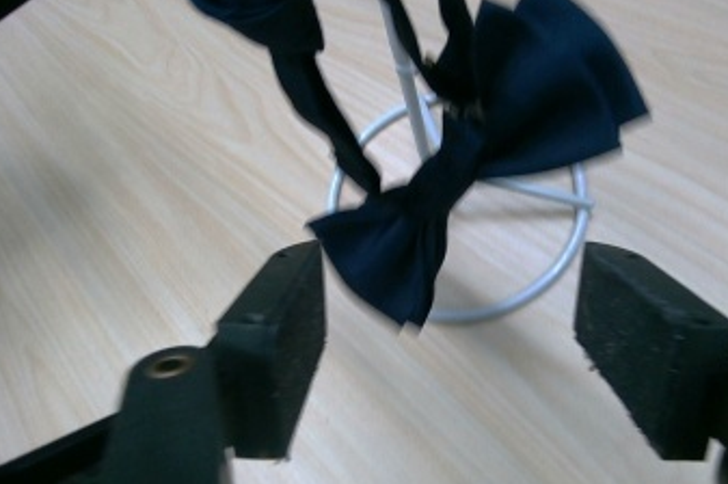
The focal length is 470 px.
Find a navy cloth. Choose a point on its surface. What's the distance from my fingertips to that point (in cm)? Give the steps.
Where the fingertips would meet: at (449, 273), depth ≈ 11.2 cm
Navy cloth: at (554, 100), depth ≈ 13.2 cm
Forward = object depth - fingertip depth = 13.2 - 11.2 = 2.0 cm
Right of the fingertips ≈ 3.1 cm
Down from the fingertips ≈ -4.8 cm
Total distance = √(forward² + right² + down²) = √(2.0² + 3.1² + (-4.8)²) = 6.1 cm
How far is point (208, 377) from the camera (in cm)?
6.2
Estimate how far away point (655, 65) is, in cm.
26.2
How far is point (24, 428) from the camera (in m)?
0.239
